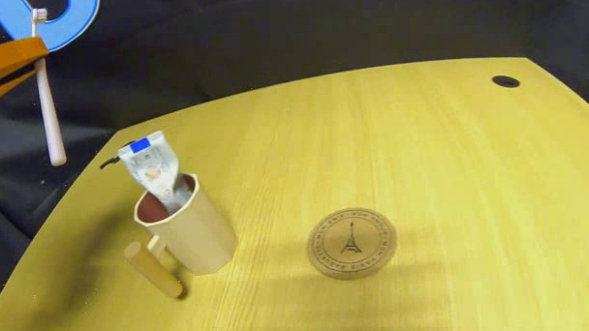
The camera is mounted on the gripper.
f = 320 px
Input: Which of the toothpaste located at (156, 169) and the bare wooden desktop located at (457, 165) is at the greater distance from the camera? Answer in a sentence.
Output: Looking at the toothpaste located at (156, 169) and the bare wooden desktop located at (457, 165), the one further back is the bare wooden desktop.
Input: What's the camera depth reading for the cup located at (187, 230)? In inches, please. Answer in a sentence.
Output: In camera coordinates, the cup located at (187, 230) has a depth of 11.2 in.
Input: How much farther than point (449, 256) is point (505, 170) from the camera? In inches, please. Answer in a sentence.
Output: The front-to-back separation from point (449, 256) back to point (505, 170) is 2.6 in.
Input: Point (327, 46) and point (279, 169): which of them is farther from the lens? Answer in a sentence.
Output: From the camera's viewpoint, the farther of point (327, 46) and point (279, 169) is point (327, 46).
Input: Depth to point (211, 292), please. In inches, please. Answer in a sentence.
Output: From the viewpoint of this photo, point (211, 292) is 11.8 in away.
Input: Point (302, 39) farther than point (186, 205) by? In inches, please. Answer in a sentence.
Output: Point (302, 39) is farther from the camera than point (186, 205) by 13.1 in.
